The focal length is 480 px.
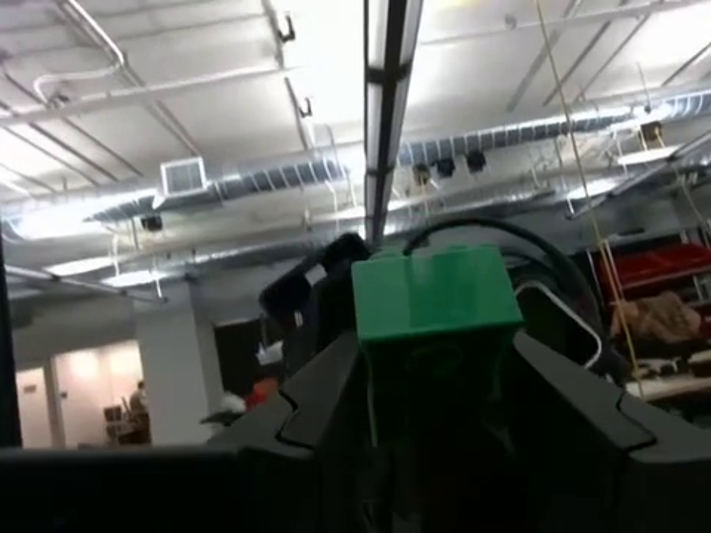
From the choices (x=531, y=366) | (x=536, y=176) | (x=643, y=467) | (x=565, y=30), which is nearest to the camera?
(x=643, y=467)

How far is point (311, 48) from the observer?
2.89 m

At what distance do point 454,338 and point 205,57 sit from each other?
10.710 feet

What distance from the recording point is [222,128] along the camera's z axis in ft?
11.94

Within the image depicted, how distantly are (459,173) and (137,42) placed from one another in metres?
3.03

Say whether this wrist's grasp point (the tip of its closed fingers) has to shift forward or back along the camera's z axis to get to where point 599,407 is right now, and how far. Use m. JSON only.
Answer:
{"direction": "back", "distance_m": 0.042}

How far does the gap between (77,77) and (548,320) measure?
3.43 m

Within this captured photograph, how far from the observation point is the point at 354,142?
3.94 meters

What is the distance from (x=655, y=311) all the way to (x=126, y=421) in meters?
4.78

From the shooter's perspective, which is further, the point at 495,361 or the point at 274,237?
the point at 274,237

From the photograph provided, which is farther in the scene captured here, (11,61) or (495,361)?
(11,61)

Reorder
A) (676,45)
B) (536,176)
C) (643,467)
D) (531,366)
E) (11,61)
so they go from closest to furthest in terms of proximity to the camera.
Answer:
(643,467) < (531,366) < (11,61) < (676,45) < (536,176)

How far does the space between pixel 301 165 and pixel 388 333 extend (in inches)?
155.80

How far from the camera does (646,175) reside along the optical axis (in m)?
4.64

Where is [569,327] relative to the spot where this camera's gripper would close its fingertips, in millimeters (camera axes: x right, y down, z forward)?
(71, 6, 85)

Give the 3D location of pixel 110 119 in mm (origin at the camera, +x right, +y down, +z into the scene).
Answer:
(-1688, -1018, 3420)

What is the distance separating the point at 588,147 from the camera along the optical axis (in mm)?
4488

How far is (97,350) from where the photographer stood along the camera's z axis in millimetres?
5019

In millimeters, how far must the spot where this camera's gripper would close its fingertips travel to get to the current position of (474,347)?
22

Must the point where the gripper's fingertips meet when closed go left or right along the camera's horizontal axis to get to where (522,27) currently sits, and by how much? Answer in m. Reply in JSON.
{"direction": "right", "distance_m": 1.065}

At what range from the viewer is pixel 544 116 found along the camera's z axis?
391.9cm

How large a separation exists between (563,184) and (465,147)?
1.39 meters

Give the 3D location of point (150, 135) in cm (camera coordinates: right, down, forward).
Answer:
(-150.7, -96.6, 364.0)

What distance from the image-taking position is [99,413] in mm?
4865

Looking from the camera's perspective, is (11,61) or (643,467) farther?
(11,61)

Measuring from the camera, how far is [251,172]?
3.95 metres

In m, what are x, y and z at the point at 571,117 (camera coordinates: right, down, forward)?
(1.794, -1.238, 3.881)
